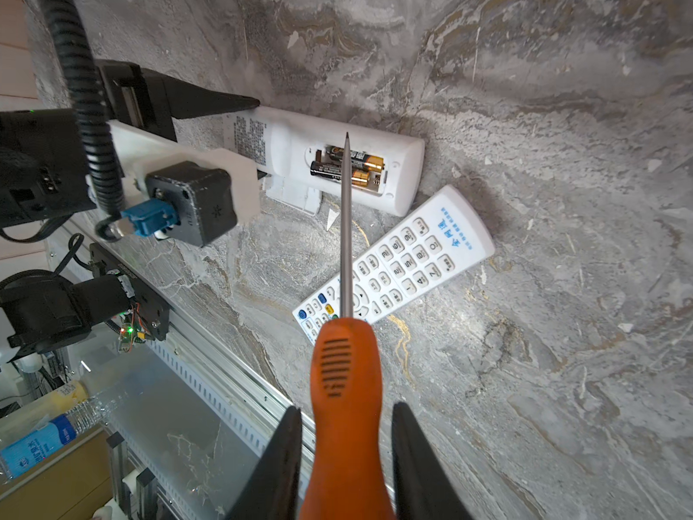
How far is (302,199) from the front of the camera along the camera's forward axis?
256mm

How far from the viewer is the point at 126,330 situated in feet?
1.564

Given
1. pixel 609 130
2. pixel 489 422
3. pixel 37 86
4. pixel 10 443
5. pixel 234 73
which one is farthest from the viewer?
pixel 10 443

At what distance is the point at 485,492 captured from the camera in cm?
25.2

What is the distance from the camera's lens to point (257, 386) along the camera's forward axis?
0.372 metres

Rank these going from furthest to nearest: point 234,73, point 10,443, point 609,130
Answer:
point 10,443 > point 234,73 > point 609,130

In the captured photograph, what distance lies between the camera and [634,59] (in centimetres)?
14.2

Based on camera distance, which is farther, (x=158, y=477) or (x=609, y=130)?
(x=158, y=477)

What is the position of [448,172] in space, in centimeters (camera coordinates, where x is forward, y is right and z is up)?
(19.6, 6.8, 5.5)

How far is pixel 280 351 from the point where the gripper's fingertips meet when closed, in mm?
252

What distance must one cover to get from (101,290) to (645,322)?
1.896 feet

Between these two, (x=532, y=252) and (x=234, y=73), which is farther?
(x=234, y=73)

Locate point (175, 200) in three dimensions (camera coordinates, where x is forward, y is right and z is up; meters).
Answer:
(0.130, -0.078, 0.025)

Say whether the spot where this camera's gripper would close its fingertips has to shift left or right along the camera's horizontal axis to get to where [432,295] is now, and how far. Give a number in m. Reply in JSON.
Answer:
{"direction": "right", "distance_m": 0.068}

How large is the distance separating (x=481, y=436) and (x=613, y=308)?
0.134m

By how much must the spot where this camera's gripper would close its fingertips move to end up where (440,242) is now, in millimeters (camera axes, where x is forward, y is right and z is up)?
(95, 63, 60)

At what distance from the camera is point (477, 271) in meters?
0.205

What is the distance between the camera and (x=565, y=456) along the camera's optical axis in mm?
212

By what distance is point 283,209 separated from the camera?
271 mm

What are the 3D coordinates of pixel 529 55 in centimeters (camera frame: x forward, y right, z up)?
(15.9, 10.1, 10.6)

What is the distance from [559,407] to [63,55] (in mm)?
312

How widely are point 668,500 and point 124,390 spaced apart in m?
0.792

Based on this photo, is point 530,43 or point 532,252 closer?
point 530,43

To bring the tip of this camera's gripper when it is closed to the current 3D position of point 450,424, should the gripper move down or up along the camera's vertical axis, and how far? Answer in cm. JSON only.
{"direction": "down", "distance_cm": 8.2}

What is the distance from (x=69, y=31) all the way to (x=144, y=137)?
0.200 ft

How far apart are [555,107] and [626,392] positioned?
6.59 inches

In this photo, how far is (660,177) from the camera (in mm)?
150
